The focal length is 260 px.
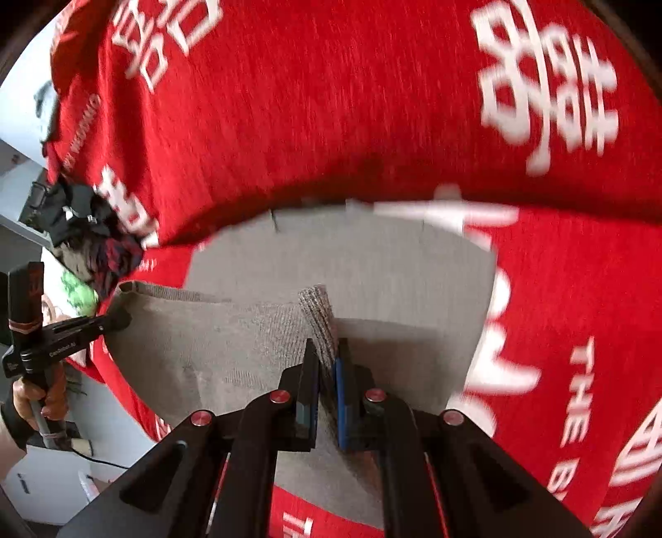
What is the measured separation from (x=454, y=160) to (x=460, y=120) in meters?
0.049

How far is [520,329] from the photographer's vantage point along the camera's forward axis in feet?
0.659

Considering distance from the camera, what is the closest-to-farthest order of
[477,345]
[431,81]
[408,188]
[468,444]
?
[468,444] → [431,81] → [477,345] → [408,188]

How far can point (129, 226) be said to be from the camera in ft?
1.889

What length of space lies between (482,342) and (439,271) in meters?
0.091

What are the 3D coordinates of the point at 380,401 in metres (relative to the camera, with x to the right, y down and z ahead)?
(0.017, 0.039, 0.074)

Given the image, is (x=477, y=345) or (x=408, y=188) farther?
(x=408, y=188)

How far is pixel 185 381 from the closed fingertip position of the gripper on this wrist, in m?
0.116

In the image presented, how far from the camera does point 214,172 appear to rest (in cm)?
32.6

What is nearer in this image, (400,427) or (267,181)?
(400,427)

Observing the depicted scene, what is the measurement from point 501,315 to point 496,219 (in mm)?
124

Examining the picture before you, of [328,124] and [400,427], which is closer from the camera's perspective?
[400,427]

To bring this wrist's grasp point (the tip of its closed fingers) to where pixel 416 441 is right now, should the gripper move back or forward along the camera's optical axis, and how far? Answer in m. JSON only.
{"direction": "back", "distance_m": 0.075}

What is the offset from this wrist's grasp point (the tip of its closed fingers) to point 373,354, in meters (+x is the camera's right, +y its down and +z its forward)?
(0.047, 0.039, 0.121)

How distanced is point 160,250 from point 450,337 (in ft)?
2.341

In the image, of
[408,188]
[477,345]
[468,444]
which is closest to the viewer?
[468,444]

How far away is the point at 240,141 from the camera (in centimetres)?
27.7

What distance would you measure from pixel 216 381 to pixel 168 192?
407mm

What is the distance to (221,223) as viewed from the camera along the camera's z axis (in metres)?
0.459

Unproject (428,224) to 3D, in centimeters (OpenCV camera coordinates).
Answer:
(12.6, -6.9, 29.1)

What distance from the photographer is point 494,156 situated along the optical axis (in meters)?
0.196

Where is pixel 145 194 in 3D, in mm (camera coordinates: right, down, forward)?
(-427, -203, 466)

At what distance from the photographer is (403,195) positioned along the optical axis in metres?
0.307

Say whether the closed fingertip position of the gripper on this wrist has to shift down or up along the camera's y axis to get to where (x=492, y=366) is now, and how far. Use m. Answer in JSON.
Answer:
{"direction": "down", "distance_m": 0.047}

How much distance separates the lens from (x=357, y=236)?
0.328m

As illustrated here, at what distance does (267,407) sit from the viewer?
71mm

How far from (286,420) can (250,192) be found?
0.345 metres
